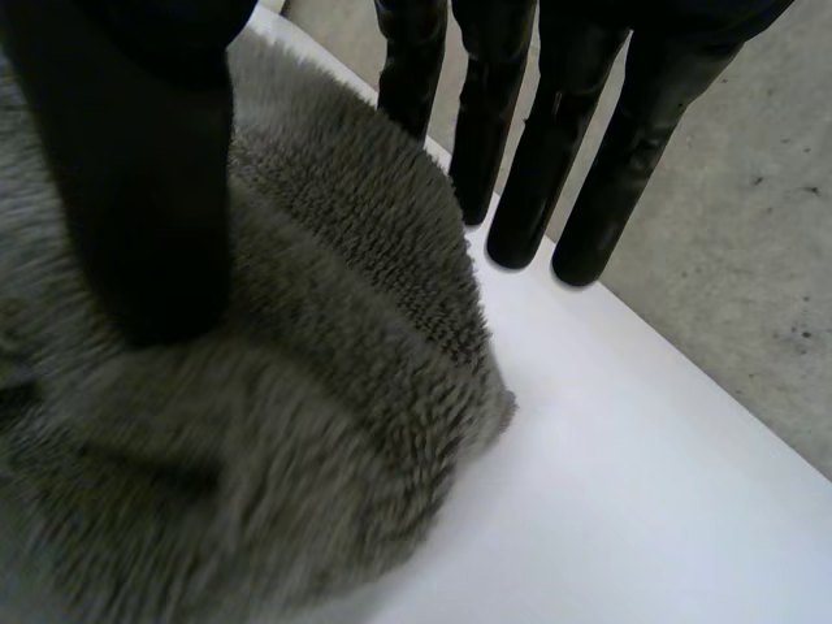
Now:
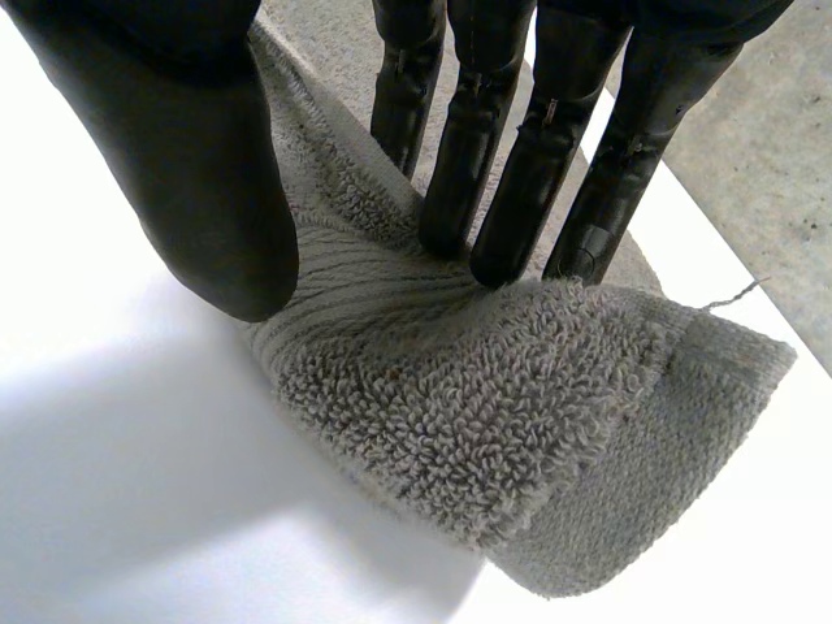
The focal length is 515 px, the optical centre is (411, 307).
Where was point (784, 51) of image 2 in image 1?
[701, 131]
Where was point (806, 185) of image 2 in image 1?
[779, 283]
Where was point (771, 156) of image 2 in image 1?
[724, 252]
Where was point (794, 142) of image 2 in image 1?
[747, 233]
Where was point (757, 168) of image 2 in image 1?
[710, 269]
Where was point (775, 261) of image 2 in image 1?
[769, 385]
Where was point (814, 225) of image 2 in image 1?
[806, 333]
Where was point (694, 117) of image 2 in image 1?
hidden
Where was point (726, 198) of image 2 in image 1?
[682, 310]
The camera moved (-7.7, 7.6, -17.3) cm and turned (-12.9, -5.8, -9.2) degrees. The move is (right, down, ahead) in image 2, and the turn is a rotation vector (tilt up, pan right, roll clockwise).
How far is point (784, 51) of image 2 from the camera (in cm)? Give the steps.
Same point in image 1: (701, 131)
Lens distortion: small
With the camera's turn undone = (701, 131) rotated by (12.9, 5.8, 9.2) degrees = (850, 35)
Disparity in x = 850 − 784 = 66 px
Pixels from centre = 850 − 411 = 439 px
Depth = (focal length × move right − pixels from centre × move ahead) ÷ disparity = (515 × (-7.7) − 439 × (-17.3)) ÷ 66 = (-3965.5 − (-7594.7)) ÷ 66 = 3629.2 ÷ 66 = 55.0 cm
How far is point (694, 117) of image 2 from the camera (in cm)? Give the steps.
Same point in image 1: hidden, so can't triangulate
Depth by eye ≈ 62.4 cm
